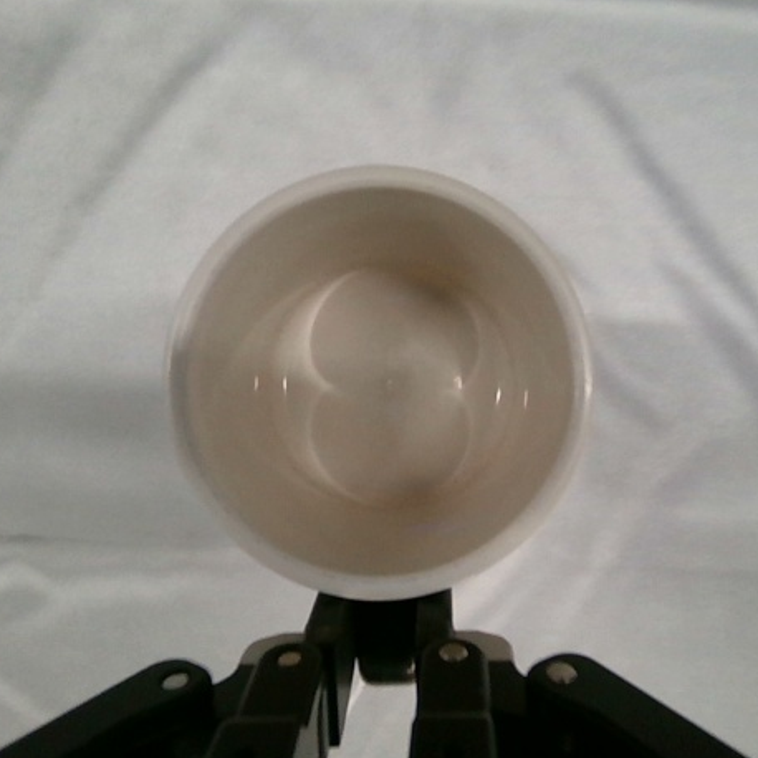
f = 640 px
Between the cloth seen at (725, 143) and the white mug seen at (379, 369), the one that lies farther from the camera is the cloth.
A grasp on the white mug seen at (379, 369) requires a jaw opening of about 101 millimeters.
